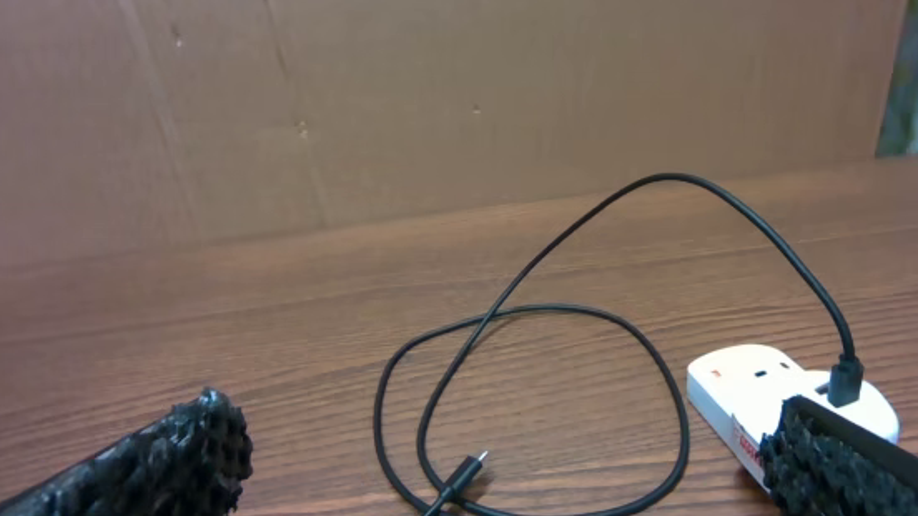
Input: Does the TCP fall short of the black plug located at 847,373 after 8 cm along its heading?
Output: yep
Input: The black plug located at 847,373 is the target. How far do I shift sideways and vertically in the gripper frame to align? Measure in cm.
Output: To center the black plug located at 847,373 on the tool axis, the gripper moves 14.5 cm right and 8.6 cm down.
